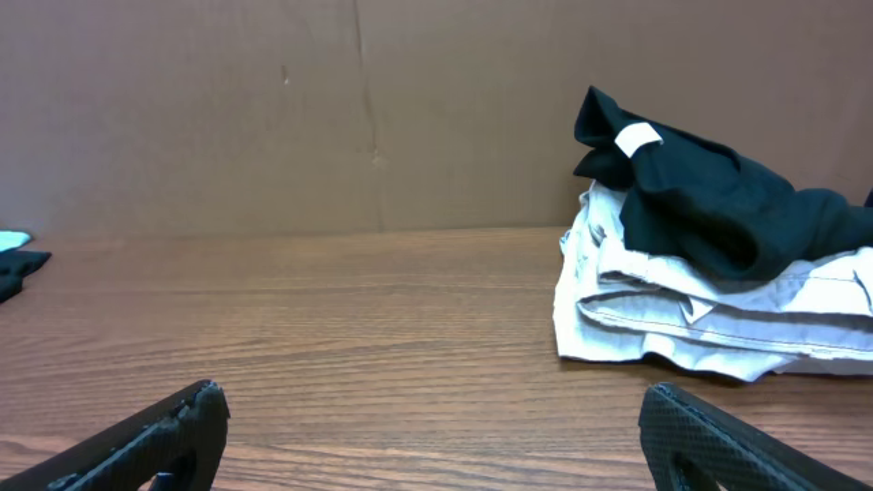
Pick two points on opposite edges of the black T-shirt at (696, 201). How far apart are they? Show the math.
True size: about 21.1 cm
Edges: (584, 157), (827, 254)
Size in the image = sqrt((827 - 584)^2 + (254 - 157)^2) = 262 px
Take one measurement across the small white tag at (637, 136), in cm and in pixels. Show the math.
True size: about 3.1 cm
Edges: (618, 146), (653, 129)
Size in the image = sqrt((653 - 618)^2 + (146 - 129)^2) = 39 px
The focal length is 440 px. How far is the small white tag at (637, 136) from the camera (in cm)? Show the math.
Depth = focal length * true size / size in the image = 440 * 3.1 / 39 = 35.0 cm
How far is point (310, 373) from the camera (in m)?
0.383
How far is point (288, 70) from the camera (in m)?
0.548
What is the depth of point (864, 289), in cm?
28.0
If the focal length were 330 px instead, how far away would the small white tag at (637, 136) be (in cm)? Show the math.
Depth = focal length * true size / size in the image = 330 * 3.1 / 39 = 26.2 cm
